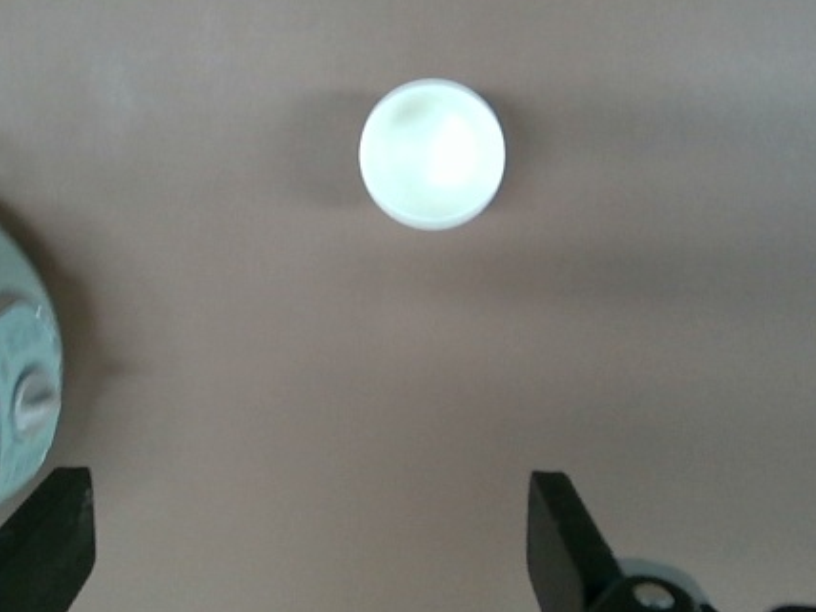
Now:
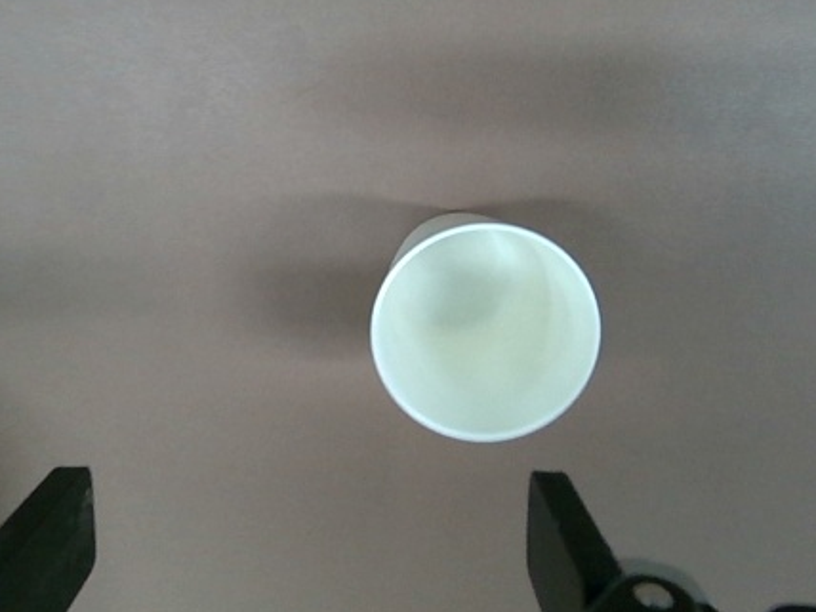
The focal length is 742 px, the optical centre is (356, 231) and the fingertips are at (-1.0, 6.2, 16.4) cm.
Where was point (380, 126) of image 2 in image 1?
[370, 44]
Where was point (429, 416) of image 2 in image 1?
[405, 206]
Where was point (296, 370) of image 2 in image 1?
[316, 215]
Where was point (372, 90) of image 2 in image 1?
[365, 20]
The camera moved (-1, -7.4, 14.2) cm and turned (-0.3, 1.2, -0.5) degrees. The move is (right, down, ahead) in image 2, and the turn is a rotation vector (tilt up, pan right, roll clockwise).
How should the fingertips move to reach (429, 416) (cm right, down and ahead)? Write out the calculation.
In image 1: (405, 206)
Lens distortion: small
Corrected for the turn = (405, 206) rotated by (0.3, -1.2, 0.5) degrees = (390, 203)
Parallax in y = 203 - 416 = -213 px
Pixels from centre = 203 - 231 = -28 px
Depth = (focal length × move down - pixels from centre × move ahead) / parallax = (742 × (-7.4) - (-28) × 14.2) / (-213) = (-5490.8 - (-397.6)) / (-213) = -5093.2 / (-213) = 23.9 cm
Right of the camera = (x - centre x) × depth / focal length = (429 - 356) × 23.9 / 742 = 2.4 cm
Down from the camera = (y - centre y) × depth / focal length = (416 - 231) × 23.9 / 742 = 6.0 cm
Offset = (right, down, depth) - fingertips = (2.4, 6.0, 23.9) - (-1.0, 6.2, 16.4) = (3.4, -0.2, 7.5) cm
Would closing now pinch that exact spot? no
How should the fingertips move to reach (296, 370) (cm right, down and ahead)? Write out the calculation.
In image 1: (316, 215)
Lens distortion: small
Corrected for the turn = (316, 215) rotated by (0.3, -1.2, 0.5) degrees = (301, 211)
Parallax in y = 211 - 370 = -159 px
Pixels from centre = 211 - 231 = -20 px
Depth = (focal length × move down - pixels from centre × move ahead) / parallax = (742 × (-7.4) - (-20) × 14.2) / (-159) = (-5490.8 - (-284)) / (-159) = -5206.8 / (-159) = 32.7 cm
Right of the camera = (x - centre x) × depth / focal length = (296 - 356) × 32.7 / 742 = -2.6 cm
Down from the camera = (y - centre y) × depth / focal length = (370 - 231) × 32.7 / 742 = 6.1 cm
Offset = (right, down, depth) - fingertips = (-2.6, 6.1, 32.7) - (-1.0, 6.2, 16.4) = (-1.6, -0.1, 16.3) cm
Would closing now pinch that exact spot? no
